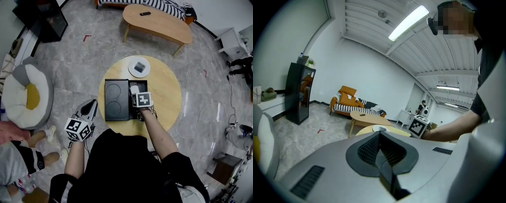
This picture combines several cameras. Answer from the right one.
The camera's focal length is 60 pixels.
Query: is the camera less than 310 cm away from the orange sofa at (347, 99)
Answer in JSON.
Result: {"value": true}
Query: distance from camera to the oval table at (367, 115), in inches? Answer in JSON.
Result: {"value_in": 54.8}
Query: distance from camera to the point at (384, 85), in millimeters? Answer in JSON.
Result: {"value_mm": 2509}
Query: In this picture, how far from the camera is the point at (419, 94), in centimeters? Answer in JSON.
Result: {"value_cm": 355.1}
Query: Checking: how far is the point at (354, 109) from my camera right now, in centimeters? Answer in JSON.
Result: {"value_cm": 169.8}
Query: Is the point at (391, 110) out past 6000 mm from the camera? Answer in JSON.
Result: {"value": false}
